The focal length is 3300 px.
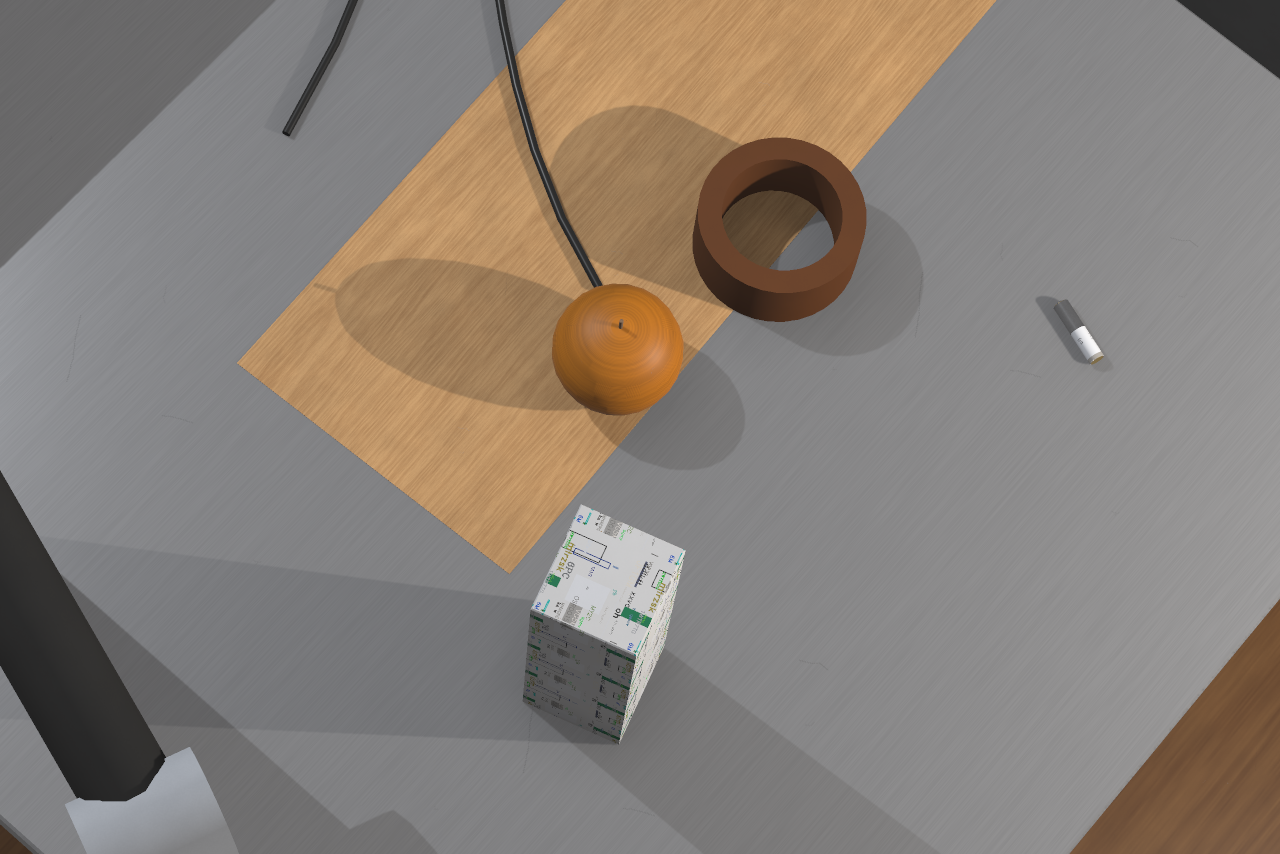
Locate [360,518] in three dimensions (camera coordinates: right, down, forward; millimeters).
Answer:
(-172, 56, 2030)

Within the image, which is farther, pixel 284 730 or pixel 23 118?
pixel 23 118

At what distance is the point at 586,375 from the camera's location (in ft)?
6.578

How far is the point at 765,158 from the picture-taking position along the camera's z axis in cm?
207.6

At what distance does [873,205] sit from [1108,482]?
0.235m

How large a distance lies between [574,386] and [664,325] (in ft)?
0.218

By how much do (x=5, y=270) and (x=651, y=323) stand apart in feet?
1.355

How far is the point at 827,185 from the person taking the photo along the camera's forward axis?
207.9 cm

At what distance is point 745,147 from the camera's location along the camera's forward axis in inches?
81.80

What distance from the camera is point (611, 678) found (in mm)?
1869

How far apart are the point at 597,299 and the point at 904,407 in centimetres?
21.2

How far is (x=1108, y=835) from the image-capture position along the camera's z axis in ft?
8.816

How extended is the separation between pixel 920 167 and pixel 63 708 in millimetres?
812

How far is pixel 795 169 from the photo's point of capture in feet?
6.848

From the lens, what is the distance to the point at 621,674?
1.853m

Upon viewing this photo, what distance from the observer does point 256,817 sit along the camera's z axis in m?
1.962

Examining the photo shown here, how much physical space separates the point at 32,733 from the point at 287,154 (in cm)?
40.8

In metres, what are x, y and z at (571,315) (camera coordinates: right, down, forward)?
(-0.042, -0.068, 2.016)

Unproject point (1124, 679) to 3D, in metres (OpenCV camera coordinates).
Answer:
(0.297, 0.155, 2.022)
